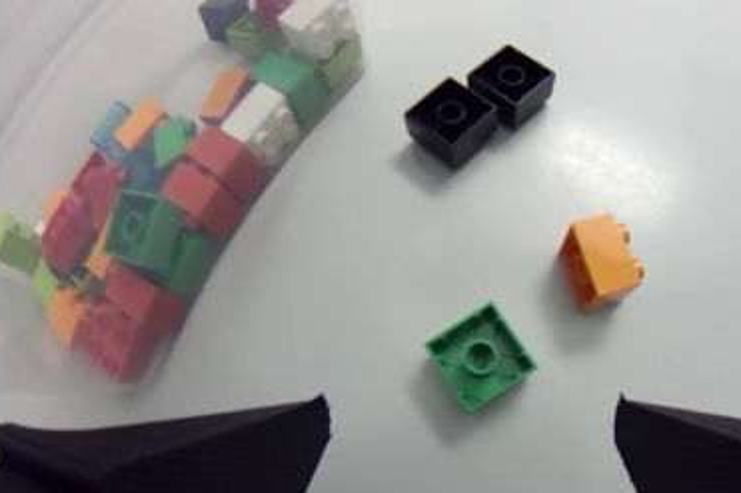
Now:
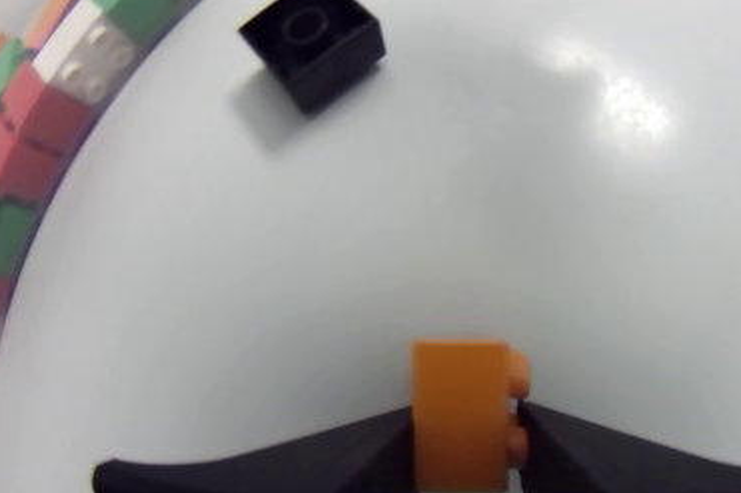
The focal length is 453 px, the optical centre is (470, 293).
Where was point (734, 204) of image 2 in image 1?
[721, 194]
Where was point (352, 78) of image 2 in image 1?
[478, 146]
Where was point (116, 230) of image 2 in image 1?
[305, 255]
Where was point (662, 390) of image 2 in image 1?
[704, 311]
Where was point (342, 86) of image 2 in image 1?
[473, 151]
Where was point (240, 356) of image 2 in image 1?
[427, 326]
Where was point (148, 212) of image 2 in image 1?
[336, 240]
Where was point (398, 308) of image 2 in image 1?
[534, 280]
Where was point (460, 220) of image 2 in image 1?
[562, 224]
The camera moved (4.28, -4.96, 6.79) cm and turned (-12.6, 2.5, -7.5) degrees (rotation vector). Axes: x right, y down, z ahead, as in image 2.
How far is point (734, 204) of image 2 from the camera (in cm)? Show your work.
In image 1: (721, 194)
Lens distortion: too large to triangulate
Depth by eye ≈ 13.0 cm
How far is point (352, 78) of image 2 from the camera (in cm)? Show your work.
In image 1: (478, 146)
Lens distortion: too large to triangulate
Depth by eye ≈ 12.2 cm
